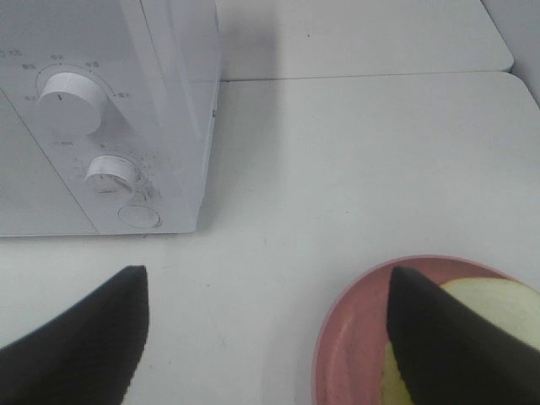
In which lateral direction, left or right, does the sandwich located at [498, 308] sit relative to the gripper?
Right, as far as I can tell.
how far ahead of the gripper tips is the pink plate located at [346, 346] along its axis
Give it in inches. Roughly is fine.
That'd be 6 in.
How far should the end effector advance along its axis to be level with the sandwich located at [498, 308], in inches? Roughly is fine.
The sandwich located at [498, 308] is 6 in ahead.
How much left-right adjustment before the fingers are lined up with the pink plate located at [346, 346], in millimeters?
Close to 64 mm right.
